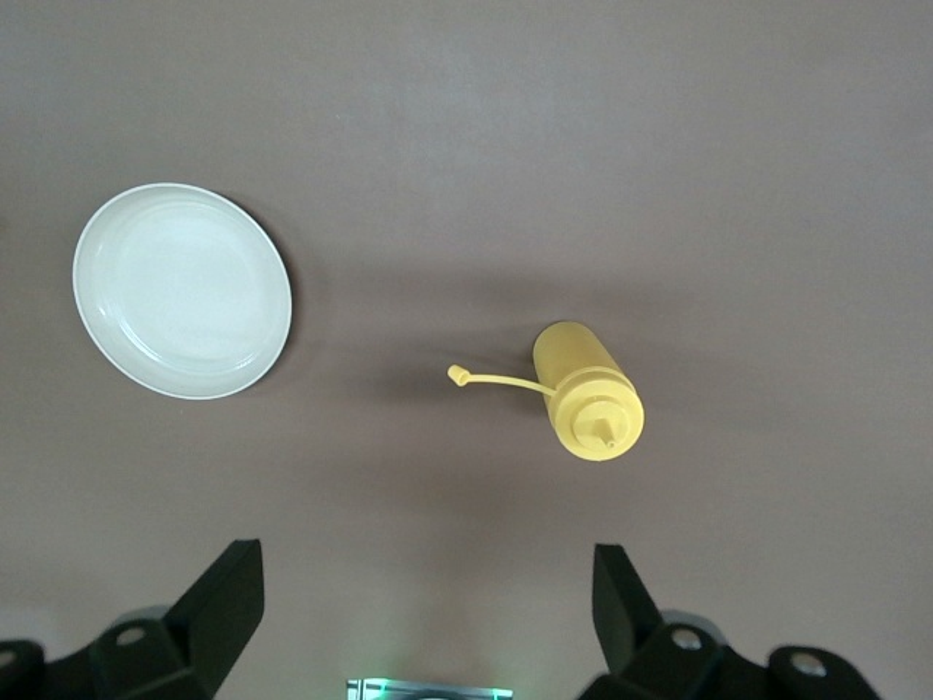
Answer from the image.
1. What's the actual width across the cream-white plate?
20 centimetres
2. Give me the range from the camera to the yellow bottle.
38 centimetres
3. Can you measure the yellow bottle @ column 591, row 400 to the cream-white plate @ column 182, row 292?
39 centimetres
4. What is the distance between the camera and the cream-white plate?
53 centimetres
